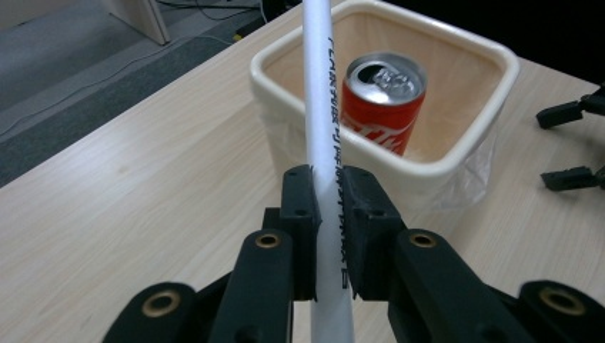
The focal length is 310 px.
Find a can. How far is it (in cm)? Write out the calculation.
Location: (385, 80)
Edge pixels: (343, 83), (418, 111)
Apparent size = √((418 − 343)² + (111 − 83)²) = 80 px
True size ≈ 5.2 cm
Depth = focal length × true size ÷ apparent size = 310 × 5.2 ÷ 80 = 20.1 cm
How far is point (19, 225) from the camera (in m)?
0.317
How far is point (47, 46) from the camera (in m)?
1.682
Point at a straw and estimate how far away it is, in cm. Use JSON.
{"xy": [330, 309], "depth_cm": 8.2}
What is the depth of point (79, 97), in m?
1.433
